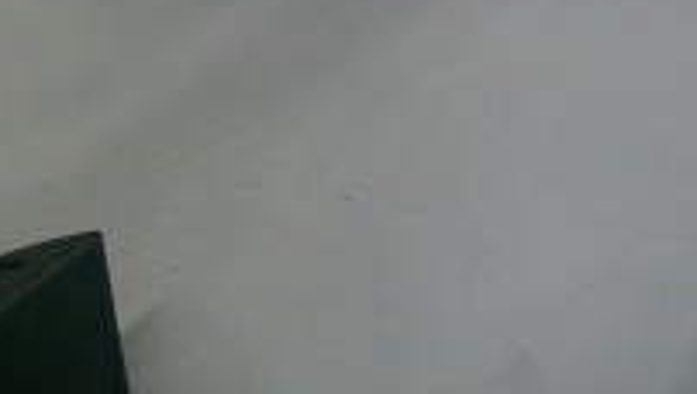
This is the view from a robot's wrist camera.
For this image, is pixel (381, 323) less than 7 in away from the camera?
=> Yes
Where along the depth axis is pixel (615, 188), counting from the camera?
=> 4.2 in
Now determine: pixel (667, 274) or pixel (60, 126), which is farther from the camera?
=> Pixel (60, 126)
